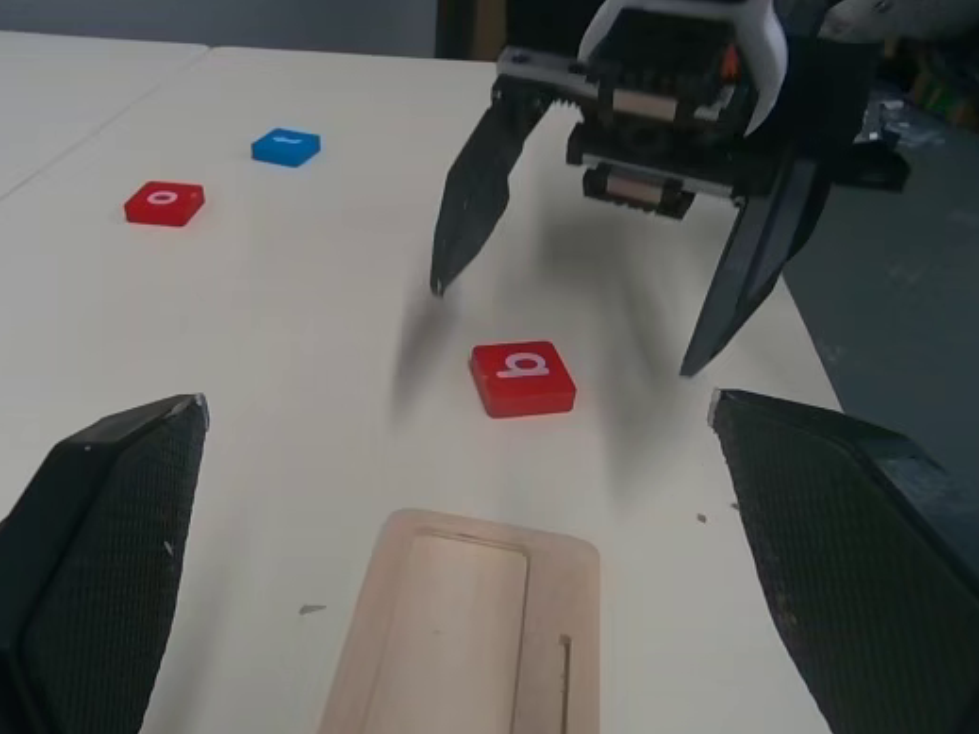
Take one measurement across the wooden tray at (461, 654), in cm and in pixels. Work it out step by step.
Physical size: about 6.5 cm
Opposite edges: (342, 654), (598, 654)
Size in pixels = 598 - 342 = 256 px
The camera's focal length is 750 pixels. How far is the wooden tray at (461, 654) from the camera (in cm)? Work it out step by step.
Distance from the camera = focal length * physical size / size in pixels = 750 * 6.5 / 256 = 19.0 cm
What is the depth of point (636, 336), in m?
0.31
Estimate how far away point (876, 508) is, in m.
0.07
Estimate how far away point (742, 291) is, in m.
0.20
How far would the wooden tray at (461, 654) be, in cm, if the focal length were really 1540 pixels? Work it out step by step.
Distance from the camera = focal length * physical size / size in pixels = 1540 * 6.5 / 256 = 39.1 cm
